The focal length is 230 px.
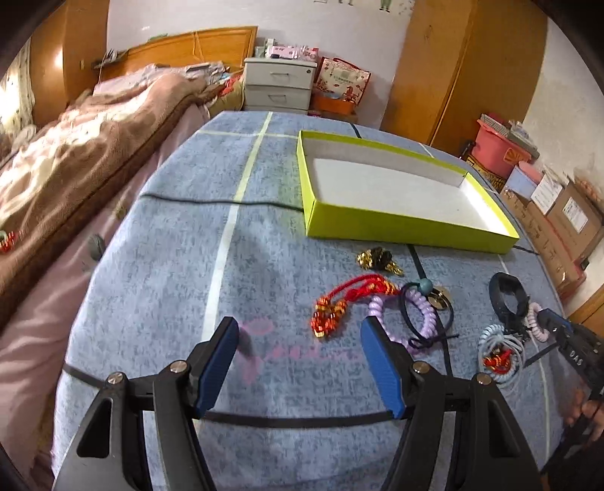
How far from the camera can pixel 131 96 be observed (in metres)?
0.737

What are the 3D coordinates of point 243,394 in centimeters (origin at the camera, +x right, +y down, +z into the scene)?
(-2.8, 6.9, 10.3)

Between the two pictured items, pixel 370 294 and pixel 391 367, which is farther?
pixel 370 294

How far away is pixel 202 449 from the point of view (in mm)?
78

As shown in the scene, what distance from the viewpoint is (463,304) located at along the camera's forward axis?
0.158m

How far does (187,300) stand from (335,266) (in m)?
0.104

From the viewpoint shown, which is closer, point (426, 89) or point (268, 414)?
point (268, 414)

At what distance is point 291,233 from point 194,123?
0.666 metres

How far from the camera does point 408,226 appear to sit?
171mm

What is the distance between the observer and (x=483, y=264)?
0.196m

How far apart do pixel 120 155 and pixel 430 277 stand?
1.928 ft

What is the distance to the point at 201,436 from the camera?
8.3 cm

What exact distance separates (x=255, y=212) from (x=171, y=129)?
54.6cm

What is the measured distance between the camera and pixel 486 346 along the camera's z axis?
12.3 centimetres

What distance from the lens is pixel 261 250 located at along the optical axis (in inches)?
6.50

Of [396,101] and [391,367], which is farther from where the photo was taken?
[396,101]

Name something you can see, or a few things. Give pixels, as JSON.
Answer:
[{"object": "purple spiral hair tie", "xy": [422, 321]}]

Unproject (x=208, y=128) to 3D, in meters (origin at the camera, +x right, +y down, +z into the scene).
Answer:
(-0.138, -0.201, 0.295)
